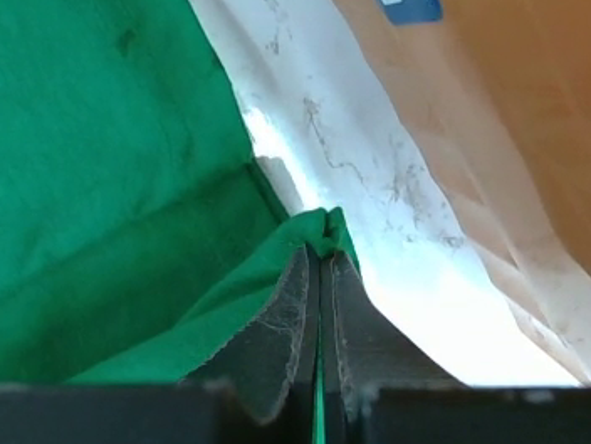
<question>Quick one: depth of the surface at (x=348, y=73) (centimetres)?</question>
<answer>18.1 cm</answer>
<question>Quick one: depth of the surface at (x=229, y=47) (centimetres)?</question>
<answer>17.4 cm</answer>
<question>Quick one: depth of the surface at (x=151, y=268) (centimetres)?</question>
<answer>18.3 cm</answer>
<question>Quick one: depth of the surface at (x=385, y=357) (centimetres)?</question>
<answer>8.8 cm</answer>
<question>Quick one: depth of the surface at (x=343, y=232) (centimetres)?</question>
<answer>18.3 cm</answer>
